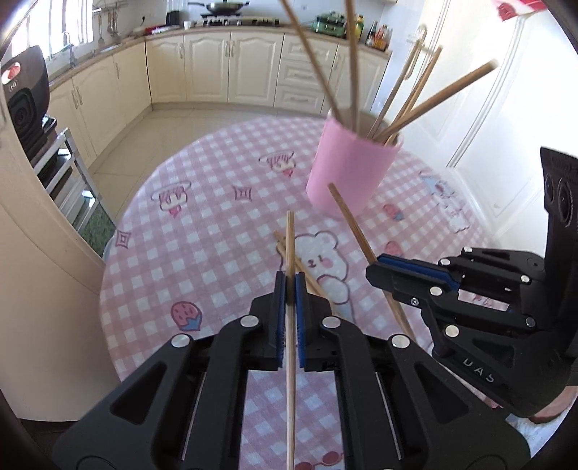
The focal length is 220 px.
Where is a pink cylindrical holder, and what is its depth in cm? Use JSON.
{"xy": [348, 160], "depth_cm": 19.5}
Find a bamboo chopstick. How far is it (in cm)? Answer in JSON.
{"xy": [356, 111], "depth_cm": 15.7}
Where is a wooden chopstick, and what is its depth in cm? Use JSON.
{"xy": [289, 245], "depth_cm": 13.7}
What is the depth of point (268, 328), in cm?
7.9
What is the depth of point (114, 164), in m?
1.179
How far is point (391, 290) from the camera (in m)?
0.118
